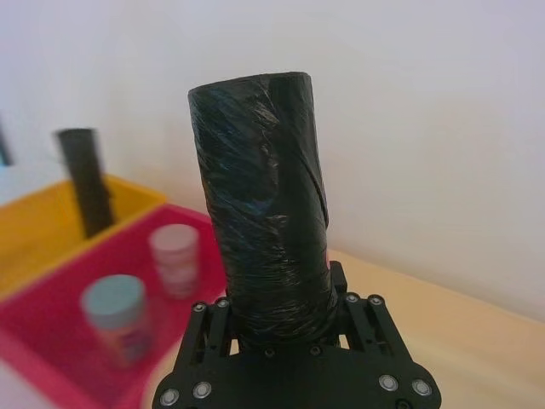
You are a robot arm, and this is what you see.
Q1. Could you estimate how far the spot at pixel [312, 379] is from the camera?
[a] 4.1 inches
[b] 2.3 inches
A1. a

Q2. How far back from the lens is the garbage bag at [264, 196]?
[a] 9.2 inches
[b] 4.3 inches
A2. b

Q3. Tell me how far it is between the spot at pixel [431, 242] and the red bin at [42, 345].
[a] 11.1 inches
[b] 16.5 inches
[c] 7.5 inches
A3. b

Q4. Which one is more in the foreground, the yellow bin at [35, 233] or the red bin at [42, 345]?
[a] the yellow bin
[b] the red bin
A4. b

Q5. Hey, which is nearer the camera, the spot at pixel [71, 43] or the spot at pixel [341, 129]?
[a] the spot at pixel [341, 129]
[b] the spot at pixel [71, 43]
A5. a

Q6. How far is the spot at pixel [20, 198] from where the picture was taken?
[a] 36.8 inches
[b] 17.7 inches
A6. b

